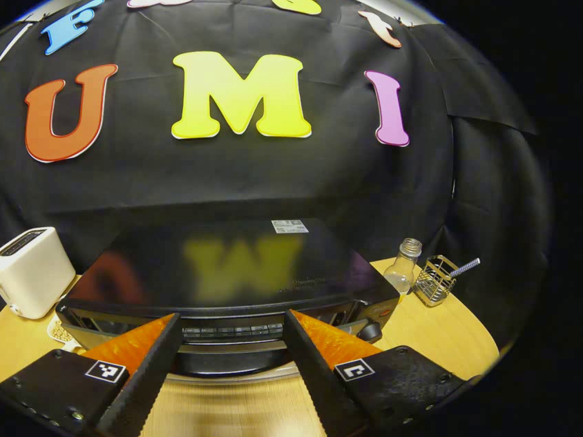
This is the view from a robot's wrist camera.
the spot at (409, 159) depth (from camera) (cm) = 61.9
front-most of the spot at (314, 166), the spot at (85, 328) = spot at (85, 328)
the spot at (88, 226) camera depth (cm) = 35.2
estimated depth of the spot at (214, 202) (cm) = 45.6
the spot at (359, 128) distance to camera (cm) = 52.4
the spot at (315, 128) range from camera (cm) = 49.5
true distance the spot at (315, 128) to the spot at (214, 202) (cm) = 31.4
